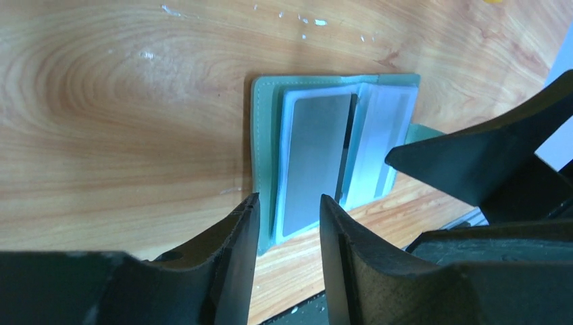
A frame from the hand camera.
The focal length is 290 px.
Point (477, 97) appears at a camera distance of 34.0 cm.
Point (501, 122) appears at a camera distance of 17.9 cm.
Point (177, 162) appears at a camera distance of 13.3 cm.
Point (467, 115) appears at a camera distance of 33.9 cm.
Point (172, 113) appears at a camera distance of 12.3 cm.
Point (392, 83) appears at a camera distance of 21.2 cm.
